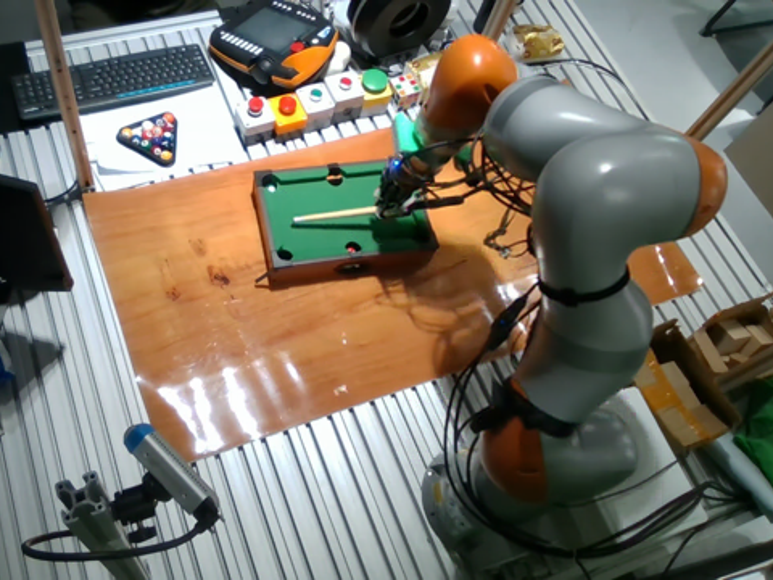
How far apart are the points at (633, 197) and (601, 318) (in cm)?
15.3
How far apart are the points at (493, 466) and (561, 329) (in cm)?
21.2
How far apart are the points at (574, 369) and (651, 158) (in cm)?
26.7
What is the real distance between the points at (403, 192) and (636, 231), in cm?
60.4
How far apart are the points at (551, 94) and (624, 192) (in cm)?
22.7
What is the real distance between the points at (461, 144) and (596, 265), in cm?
46.1
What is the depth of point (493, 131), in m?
1.00
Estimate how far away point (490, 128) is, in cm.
100.7
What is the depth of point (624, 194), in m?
0.78
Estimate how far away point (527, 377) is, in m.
0.95
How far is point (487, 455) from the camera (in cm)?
98.3
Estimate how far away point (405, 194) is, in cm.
136.3
